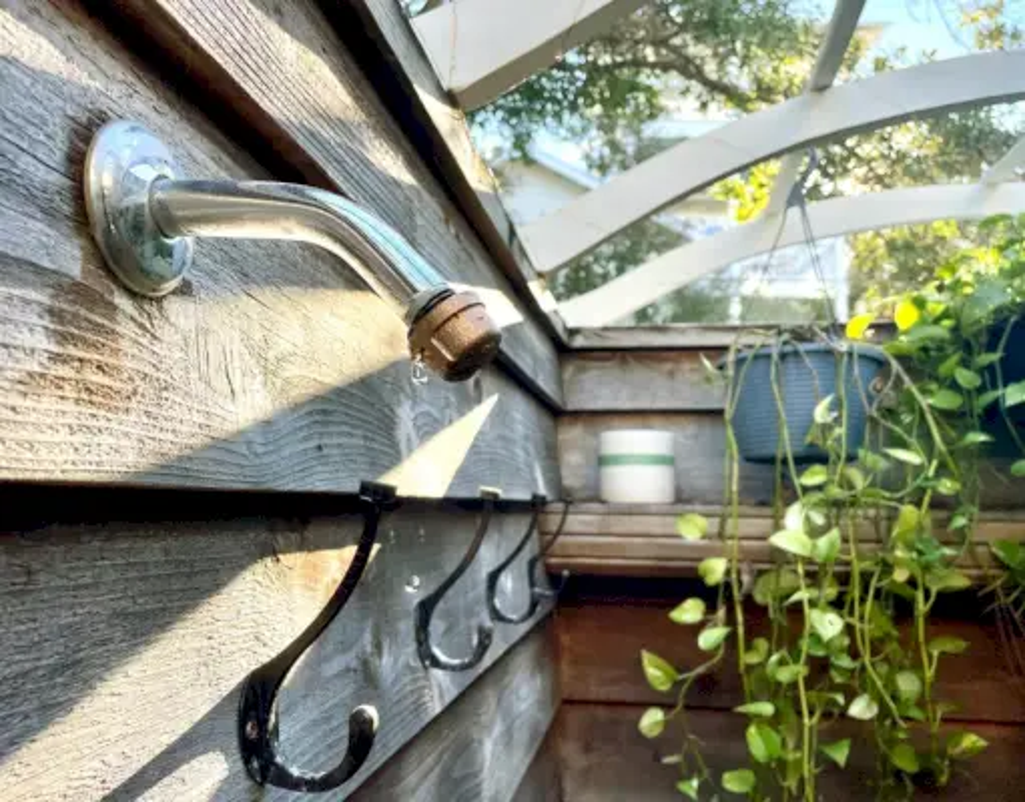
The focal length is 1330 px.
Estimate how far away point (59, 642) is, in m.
0.54
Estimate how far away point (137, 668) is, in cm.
56.7
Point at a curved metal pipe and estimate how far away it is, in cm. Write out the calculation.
Pixel: (269, 209)
Edges: (85, 173), (498, 329)
Apparent span = sqrt((498 - 85)**2 + (329 - 173)**2) = 441 px
Real span ~ 18.2 cm
Depth = focal length * real span / apparent span = 1330 * 18.2 / 441 = 54.9 cm
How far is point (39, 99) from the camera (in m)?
0.53
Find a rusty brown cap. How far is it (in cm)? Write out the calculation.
Pixel: (454, 335)
Edges: (410, 341), (500, 331)
Apparent span = sqrt((500 - 410)**2 + (341 - 331)**2) = 91 px
Real span ~ 3.5 cm
Depth = focal length * real span / apparent span = 1330 * 3.5 / 91 = 51.2 cm
